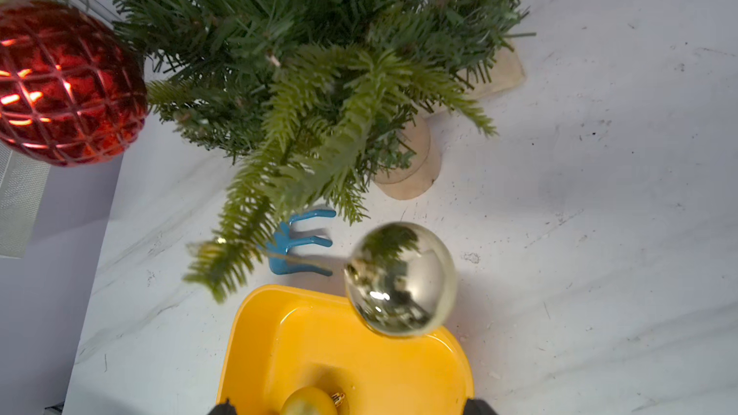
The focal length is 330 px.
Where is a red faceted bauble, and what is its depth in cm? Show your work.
Pixel: (51, 80)
Endpoints: (18, 151), (89, 17)
Apparent span = sqrt((89 - 18)^2 + (151 - 17)^2) = 152 px
True span ≈ 5.6 cm
Depth = focal length * true span / apparent span = 330 * 5.6 / 152 = 12.2 cm
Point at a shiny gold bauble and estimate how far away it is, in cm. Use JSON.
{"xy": [310, 413], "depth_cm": 32.4}
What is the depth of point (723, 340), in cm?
23.1
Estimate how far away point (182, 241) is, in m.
0.540
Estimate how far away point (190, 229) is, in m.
0.537
